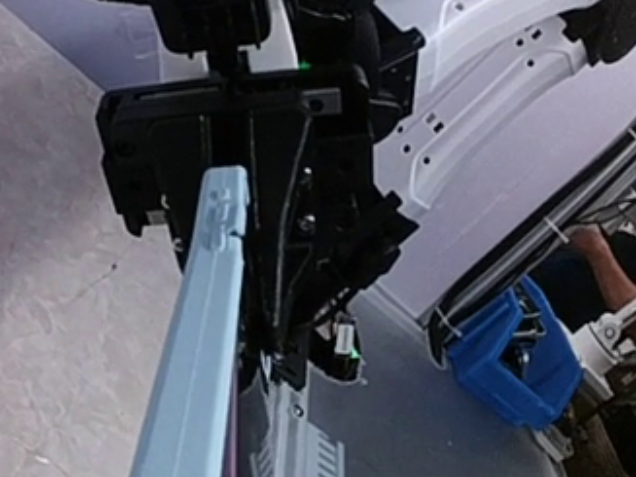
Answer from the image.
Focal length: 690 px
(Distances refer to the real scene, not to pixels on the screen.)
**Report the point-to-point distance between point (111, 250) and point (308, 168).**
~287 mm

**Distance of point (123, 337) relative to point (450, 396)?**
~460 mm

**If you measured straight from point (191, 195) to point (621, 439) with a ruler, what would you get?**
~4110 mm

